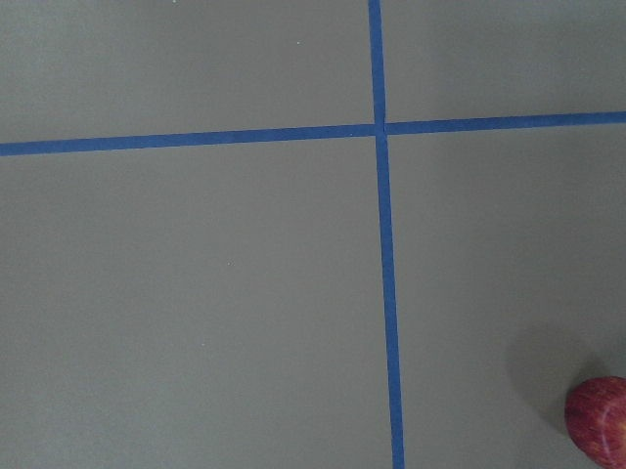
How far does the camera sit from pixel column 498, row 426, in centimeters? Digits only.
36.8
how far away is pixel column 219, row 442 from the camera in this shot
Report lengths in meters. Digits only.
0.360
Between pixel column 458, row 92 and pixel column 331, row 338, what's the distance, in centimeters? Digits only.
21.8
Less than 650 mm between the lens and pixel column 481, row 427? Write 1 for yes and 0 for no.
1
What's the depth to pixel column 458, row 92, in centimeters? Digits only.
35.6
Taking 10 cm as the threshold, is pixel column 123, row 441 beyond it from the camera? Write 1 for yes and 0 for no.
1
